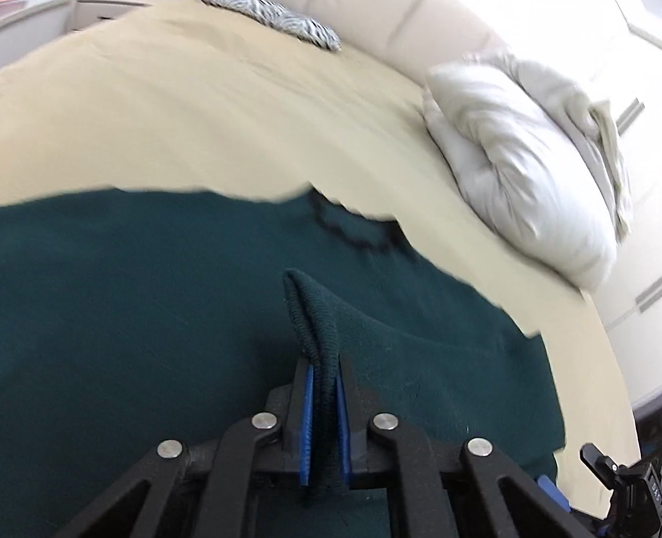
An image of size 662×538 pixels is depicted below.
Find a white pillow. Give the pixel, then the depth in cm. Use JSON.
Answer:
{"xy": [518, 169], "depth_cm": 43.1}

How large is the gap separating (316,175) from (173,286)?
199 millimetres

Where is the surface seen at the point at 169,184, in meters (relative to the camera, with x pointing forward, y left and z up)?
(0.196, 0.116, 0.062)

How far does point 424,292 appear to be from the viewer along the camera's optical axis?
266mm

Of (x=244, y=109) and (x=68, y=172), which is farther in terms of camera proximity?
(x=244, y=109)

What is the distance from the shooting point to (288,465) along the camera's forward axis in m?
0.06

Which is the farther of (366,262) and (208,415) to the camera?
(366,262)

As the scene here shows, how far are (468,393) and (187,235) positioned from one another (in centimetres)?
21.6

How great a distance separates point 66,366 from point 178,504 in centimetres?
9.3

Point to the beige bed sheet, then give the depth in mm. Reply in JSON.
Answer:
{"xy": [179, 122], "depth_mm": 245}

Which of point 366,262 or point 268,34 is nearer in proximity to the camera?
point 366,262

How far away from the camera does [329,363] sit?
11.4cm

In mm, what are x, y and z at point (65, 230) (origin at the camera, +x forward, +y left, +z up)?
(125, 150, 23)

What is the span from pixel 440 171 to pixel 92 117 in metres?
0.58

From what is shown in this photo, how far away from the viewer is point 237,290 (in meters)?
0.17

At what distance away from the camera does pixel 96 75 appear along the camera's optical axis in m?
0.22

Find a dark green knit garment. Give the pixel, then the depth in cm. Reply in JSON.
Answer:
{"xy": [120, 293], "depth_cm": 12.8}

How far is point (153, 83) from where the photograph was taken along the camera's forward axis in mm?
264

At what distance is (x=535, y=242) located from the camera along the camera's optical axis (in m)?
0.47

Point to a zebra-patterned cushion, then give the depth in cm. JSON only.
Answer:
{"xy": [269, 17], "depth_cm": 82.8}

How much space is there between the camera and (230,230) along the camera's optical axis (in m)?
0.19
